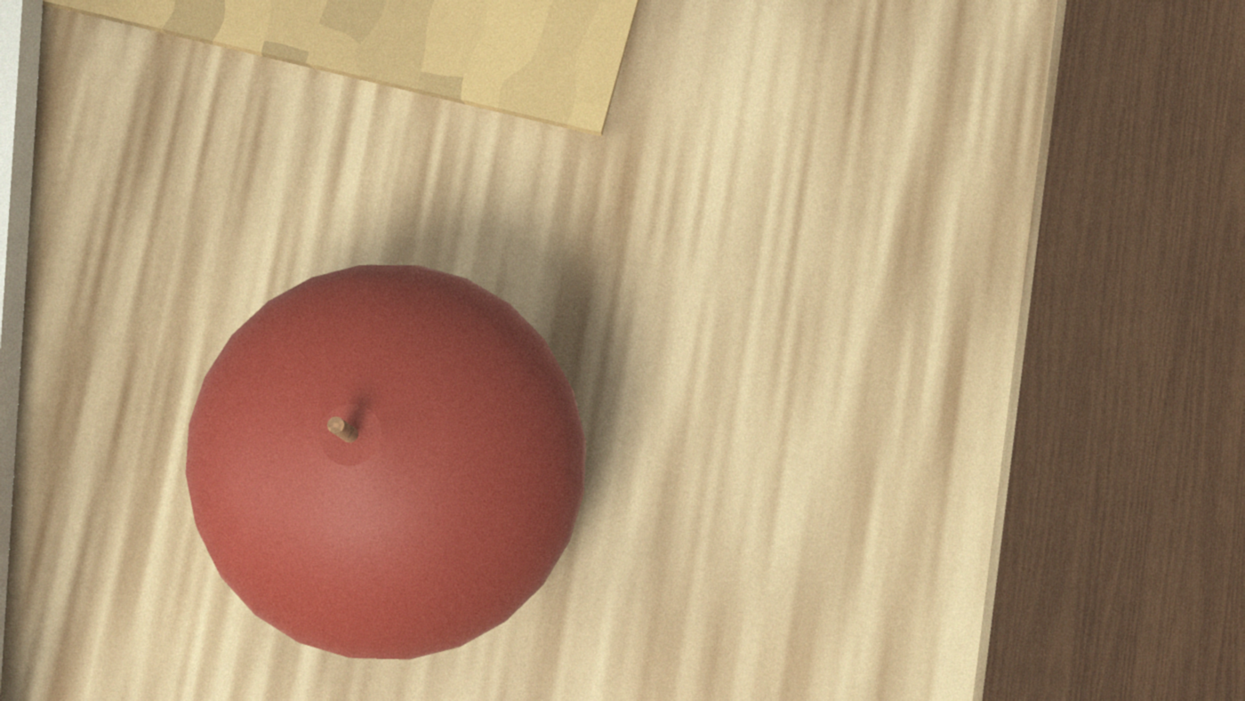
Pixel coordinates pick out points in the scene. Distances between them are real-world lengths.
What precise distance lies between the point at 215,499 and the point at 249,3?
0.117 metres

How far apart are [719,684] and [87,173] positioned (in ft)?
0.521

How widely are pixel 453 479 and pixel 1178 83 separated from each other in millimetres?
1149

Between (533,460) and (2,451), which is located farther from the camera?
(2,451)

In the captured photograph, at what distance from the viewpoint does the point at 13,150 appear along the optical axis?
0.334m

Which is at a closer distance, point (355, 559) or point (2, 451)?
point (355, 559)

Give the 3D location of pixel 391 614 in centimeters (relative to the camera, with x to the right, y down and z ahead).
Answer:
(-3.6, 4.2, 27.4)

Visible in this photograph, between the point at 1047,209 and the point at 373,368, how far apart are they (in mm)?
1088

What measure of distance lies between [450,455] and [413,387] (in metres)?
0.012

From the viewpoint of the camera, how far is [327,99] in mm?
345

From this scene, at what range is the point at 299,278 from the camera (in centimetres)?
33.8

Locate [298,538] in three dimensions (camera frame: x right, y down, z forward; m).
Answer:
(-0.050, 0.029, 0.270)

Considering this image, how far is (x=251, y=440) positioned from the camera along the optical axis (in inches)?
10.72

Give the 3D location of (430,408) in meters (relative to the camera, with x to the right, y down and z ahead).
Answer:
(-0.030, 0.009, 0.270)

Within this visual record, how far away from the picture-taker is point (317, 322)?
27.7cm

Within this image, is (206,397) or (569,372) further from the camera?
(569,372)

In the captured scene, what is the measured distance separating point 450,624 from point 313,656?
2.16 inches

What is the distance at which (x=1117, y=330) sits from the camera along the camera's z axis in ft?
4.181

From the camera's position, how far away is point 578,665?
321 mm

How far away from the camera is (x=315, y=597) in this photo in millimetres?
274

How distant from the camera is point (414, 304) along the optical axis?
0.280m
